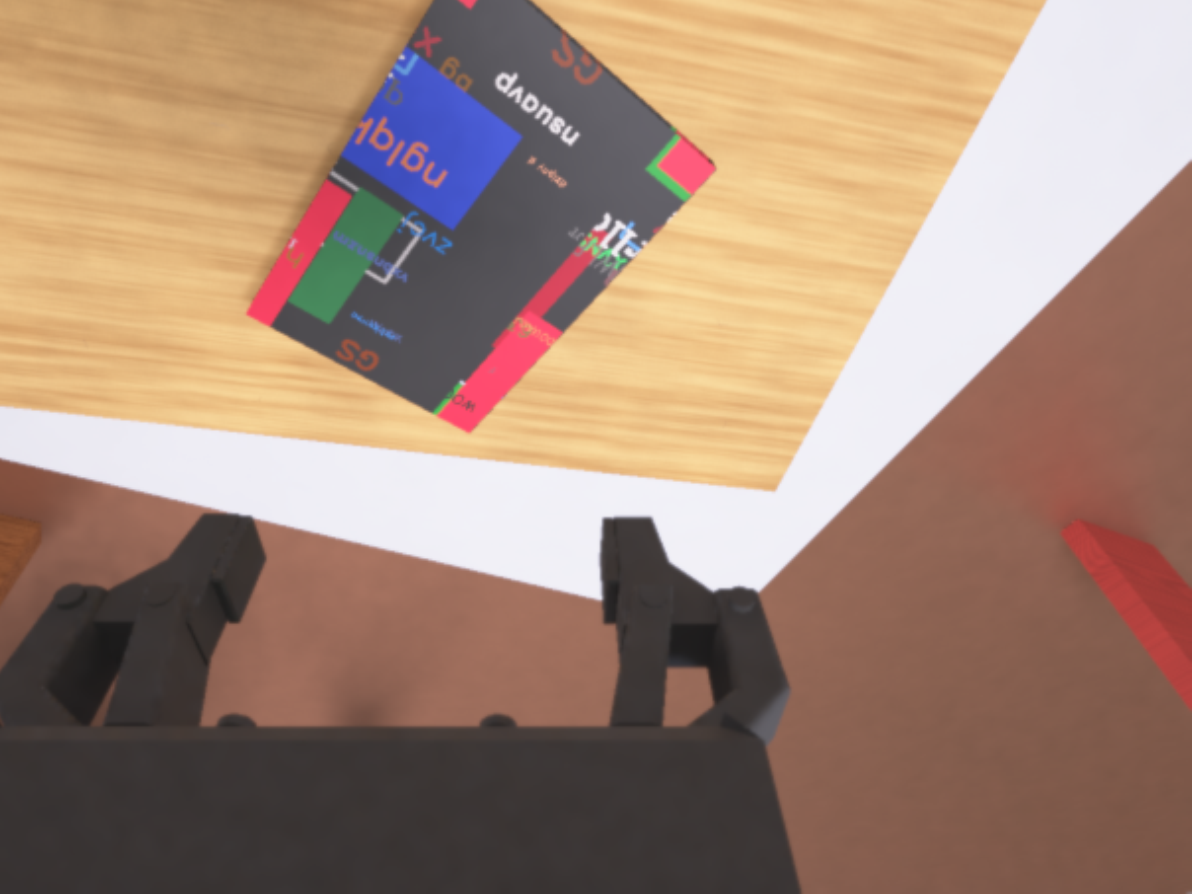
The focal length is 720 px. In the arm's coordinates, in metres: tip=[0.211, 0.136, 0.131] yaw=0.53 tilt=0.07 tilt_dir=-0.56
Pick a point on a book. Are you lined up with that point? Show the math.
Book: at (476, 204)
Spot straight below the gripper: (476, 172)
Offset right in the image ≈ -0.001 m
Offset up in the image ≈ -0.013 m
Image right, in the arm's axes = (cos(yaw), sin(yaw)) = (cos(0.53), sin(0.53)) = (0.863, 0.506)
Image up, in the arm's axes = (-sin(yaw), cos(yaw)) = (-0.506, 0.863)
Move = offset right * image right + offset up * image up = -0.001 * (0.863, 0.506) + (-0.013) * (-0.506, 0.863) = (0.006, -0.012) m
Goal = tip + move = (0.211, 0.136) + (0.006, -0.012) = (0.217, 0.124) m
Distance to move = sqrt(0.006^2 + (-0.012)^2) = 0.013 m
Lined up (within 0.02 m)? 0.013 < 0.02, so yes
